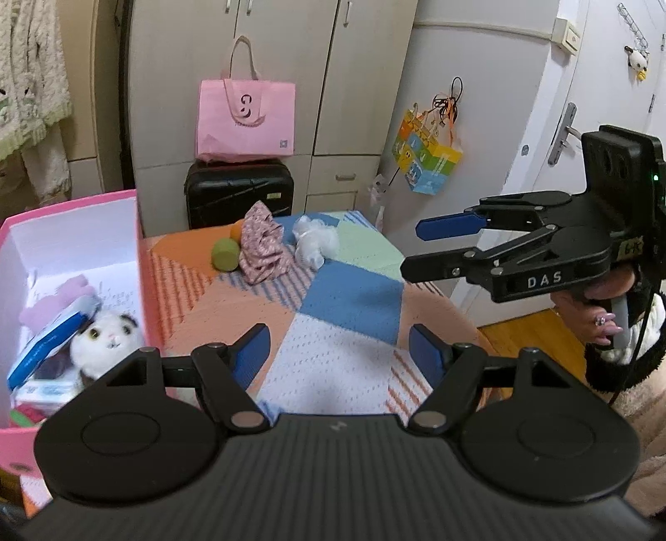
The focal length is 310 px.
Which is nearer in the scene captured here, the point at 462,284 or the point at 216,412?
the point at 216,412

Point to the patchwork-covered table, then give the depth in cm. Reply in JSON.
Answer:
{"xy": [346, 300], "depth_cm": 39.2}

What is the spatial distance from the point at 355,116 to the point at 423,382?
1.098 meters

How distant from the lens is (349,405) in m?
0.276

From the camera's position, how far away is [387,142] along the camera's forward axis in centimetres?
130.6

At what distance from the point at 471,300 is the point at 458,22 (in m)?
1.047

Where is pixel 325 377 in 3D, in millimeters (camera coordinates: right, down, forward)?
(-11, 122, 298)

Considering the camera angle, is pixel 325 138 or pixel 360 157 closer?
pixel 325 138

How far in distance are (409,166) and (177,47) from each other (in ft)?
2.864

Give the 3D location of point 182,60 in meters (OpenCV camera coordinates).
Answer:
(-0.479, -0.613, 0.741)

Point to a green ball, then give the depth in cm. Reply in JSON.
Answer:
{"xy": [226, 256], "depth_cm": 37.3}

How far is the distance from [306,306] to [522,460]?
1.106 ft

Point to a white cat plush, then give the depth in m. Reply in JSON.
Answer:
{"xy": [104, 337], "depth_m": 0.196}

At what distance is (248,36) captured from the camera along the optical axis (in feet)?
2.571

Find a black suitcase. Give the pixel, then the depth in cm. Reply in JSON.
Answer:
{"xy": [239, 192], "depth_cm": 90.2}

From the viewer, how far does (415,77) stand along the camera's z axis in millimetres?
1074

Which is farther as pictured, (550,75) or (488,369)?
(550,75)

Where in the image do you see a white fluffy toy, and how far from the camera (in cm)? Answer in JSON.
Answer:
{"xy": [314, 241], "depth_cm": 40.9}

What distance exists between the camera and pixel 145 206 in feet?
3.219

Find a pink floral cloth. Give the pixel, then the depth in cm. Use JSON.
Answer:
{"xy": [264, 248], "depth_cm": 36.4}

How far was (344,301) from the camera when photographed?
390 millimetres

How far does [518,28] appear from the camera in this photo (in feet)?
1.945

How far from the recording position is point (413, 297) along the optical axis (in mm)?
418
